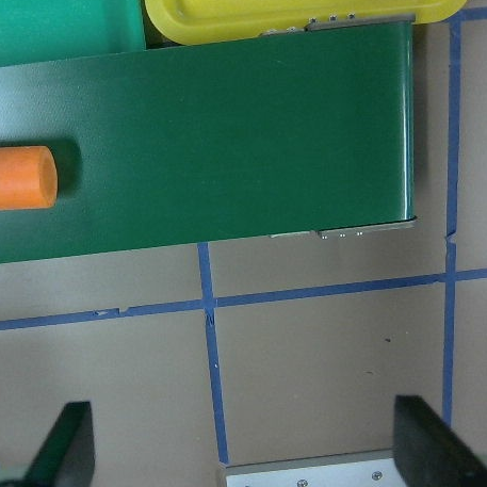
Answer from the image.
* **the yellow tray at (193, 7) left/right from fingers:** left: 21 millimetres
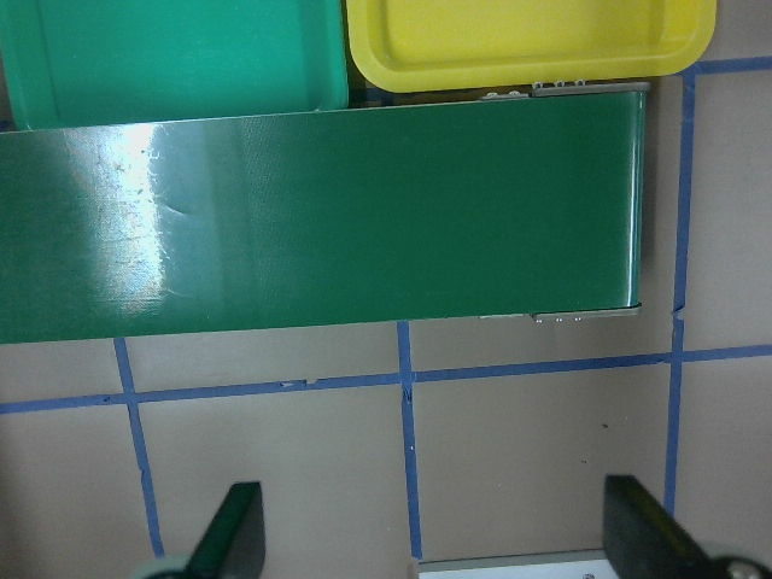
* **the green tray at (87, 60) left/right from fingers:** left: 245 millimetres
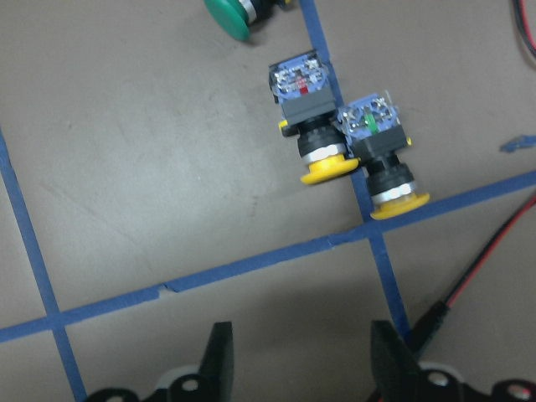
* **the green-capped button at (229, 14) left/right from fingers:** left: 38 millimetres
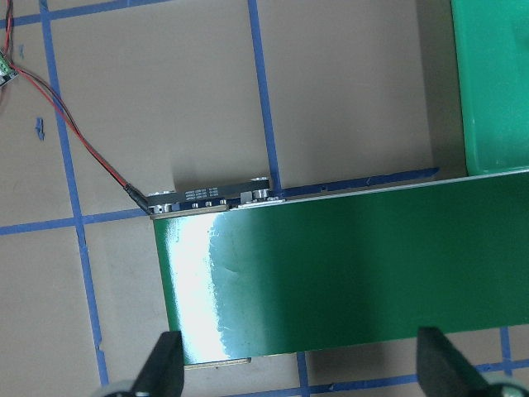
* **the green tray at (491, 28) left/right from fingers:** right: 238 millimetres
